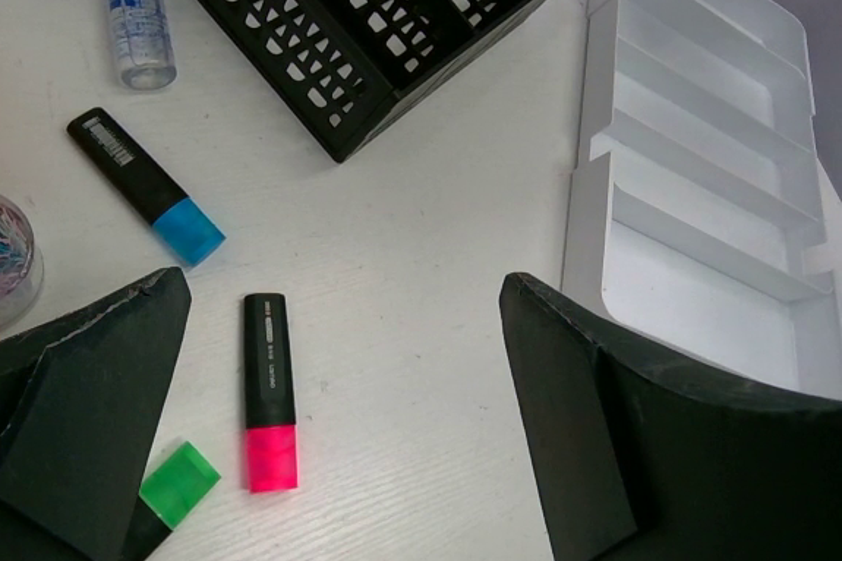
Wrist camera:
<question>With x counting up from the image's left edge, would assigning the blue highlighter near (x=112, y=148)'s x to the pink highlighter near (x=267, y=359) by mistake give an x that is too large or too small?</question>
<answer>Too small.</answer>
<question>Measuring how far the pink highlighter near (x=267, y=359) is from the blue highlighter near (x=112, y=148), with the tape's end hooked on the pink highlighter near (x=267, y=359), which way does the tape run across the photo: left or right?</question>
<answer>Left.</answer>
<question>In a y-up frame laid over the photo, is the y component of the offset vector from the blue highlighter near (x=112, y=148) toward the pink highlighter near (x=267, y=359) negative or positive?</question>
<answer>Negative.</answer>
